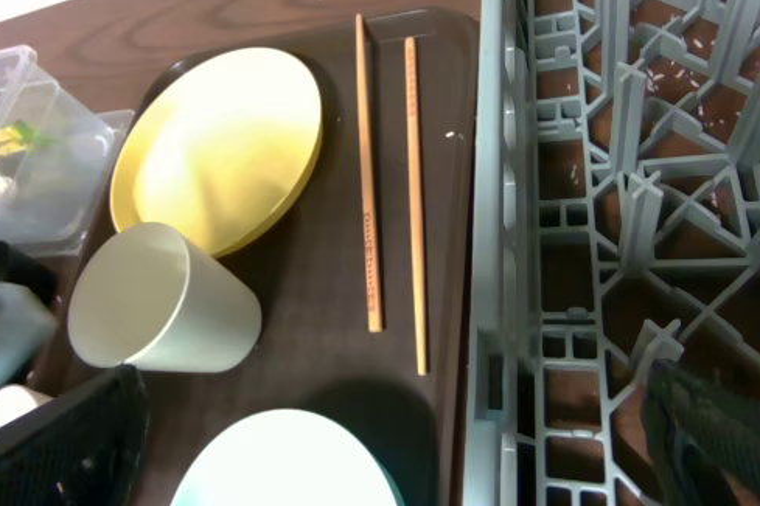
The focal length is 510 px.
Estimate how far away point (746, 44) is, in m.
0.243
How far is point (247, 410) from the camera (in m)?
0.293
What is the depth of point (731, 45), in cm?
24.5
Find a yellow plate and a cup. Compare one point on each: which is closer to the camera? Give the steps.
Yellow plate: pixel (221, 149), depth ≈ 39.5 cm
Cup: pixel (142, 304), depth ≈ 27.4 cm
Compare the depths: 27.4 < 39.5
Closer to the camera: cup
